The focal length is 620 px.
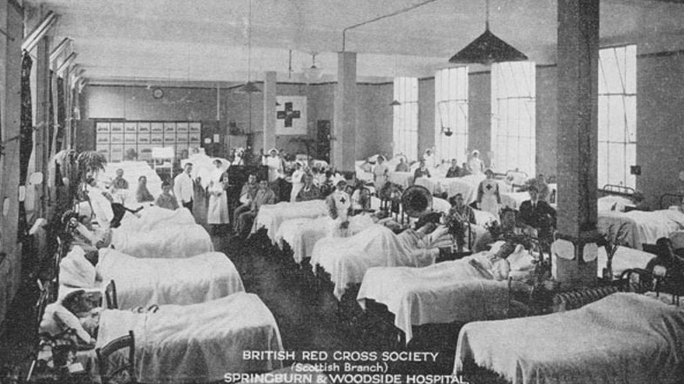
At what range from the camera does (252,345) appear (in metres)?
4.69

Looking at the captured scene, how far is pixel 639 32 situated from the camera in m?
11.3

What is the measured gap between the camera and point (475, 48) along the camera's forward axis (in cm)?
472

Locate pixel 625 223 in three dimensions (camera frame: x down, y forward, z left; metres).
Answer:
(0.43, 8.53, -3.91)

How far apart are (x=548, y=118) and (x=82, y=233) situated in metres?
10.5

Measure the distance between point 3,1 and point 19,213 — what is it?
2.57 meters

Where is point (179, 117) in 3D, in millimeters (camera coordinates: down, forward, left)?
(-3001, 24836, 6543)

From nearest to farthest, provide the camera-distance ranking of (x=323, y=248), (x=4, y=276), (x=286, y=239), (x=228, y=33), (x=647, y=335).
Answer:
(x=647, y=335) → (x=4, y=276) → (x=323, y=248) → (x=286, y=239) → (x=228, y=33)

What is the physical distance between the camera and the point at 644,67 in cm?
1156

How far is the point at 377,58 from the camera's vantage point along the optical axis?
55.9 ft

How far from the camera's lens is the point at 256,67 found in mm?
18202

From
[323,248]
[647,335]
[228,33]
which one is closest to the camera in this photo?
[647,335]

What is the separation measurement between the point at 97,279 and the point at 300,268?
10.8 ft

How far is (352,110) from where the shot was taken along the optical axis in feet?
43.9

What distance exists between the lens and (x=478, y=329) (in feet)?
14.7

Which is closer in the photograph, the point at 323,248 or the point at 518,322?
the point at 518,322

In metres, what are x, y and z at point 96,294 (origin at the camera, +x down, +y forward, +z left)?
(0.86, 5.17, 2.05)

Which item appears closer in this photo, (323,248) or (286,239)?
(323,248)

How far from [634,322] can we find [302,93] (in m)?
20.8

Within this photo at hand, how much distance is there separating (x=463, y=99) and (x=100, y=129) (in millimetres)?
13712

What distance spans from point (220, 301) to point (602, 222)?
642 cm

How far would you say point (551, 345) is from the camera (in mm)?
4130

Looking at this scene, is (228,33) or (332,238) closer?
(332,238)
